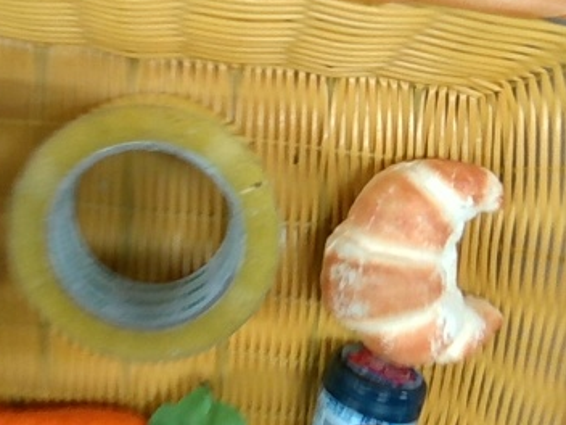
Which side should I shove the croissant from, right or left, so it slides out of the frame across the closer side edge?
Left
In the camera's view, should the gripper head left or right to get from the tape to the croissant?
Right
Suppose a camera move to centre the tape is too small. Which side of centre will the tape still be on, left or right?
Left
